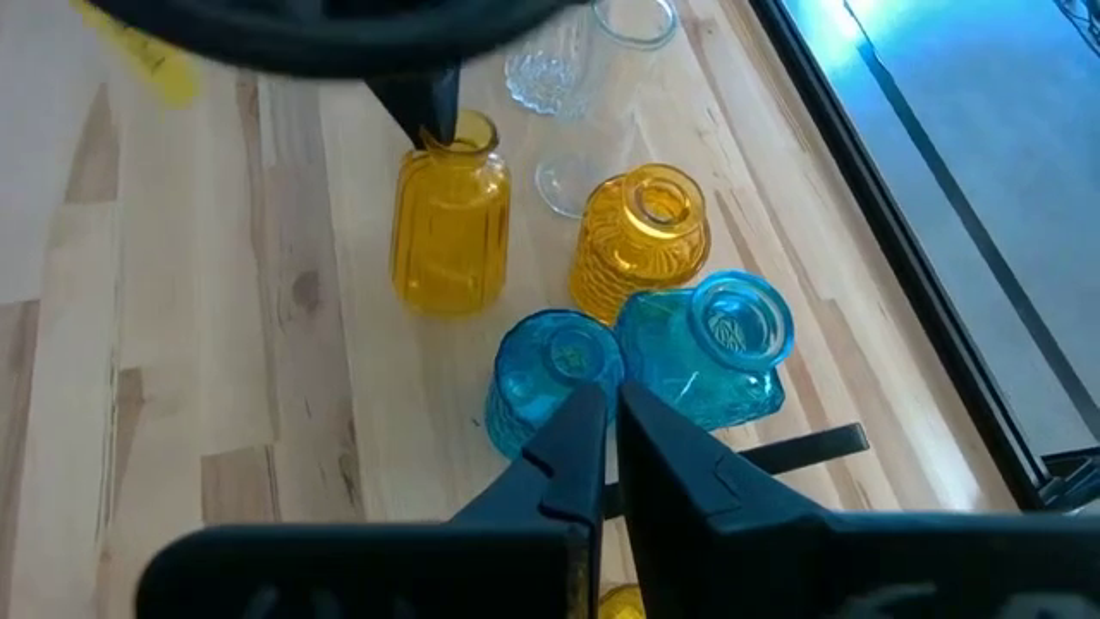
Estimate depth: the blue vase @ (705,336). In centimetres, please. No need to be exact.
23
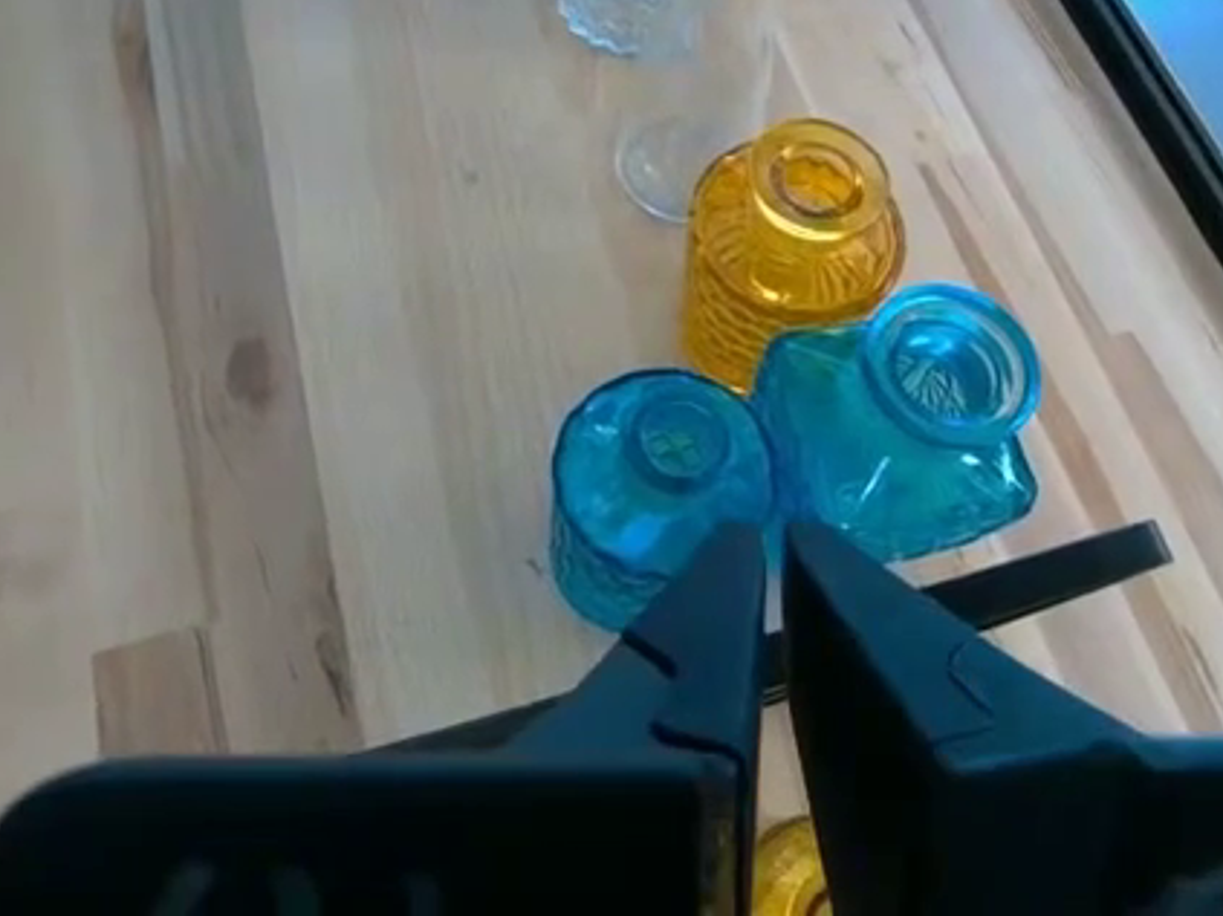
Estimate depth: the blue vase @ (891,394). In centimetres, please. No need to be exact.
24
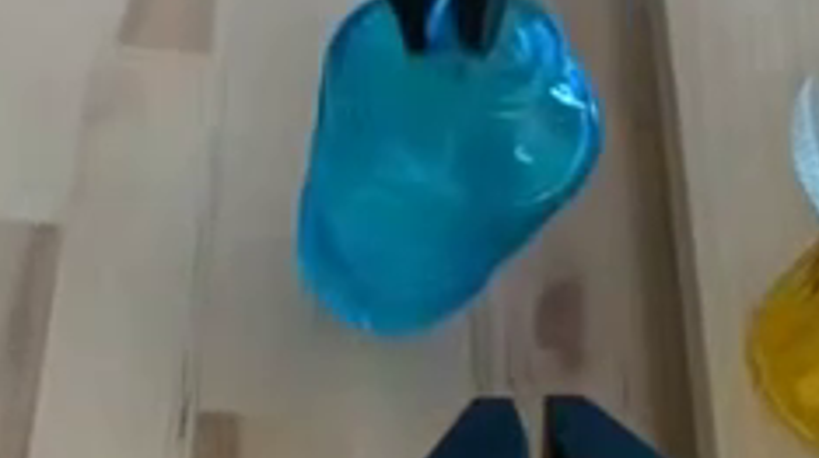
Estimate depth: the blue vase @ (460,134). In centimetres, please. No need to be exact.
26
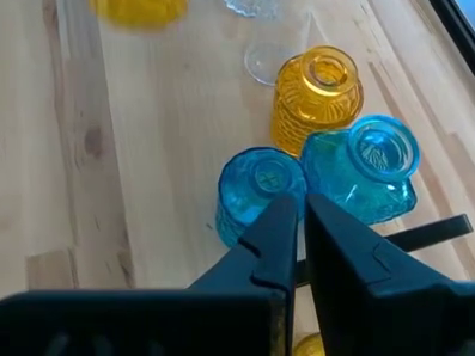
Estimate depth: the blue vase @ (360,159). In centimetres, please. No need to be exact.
24
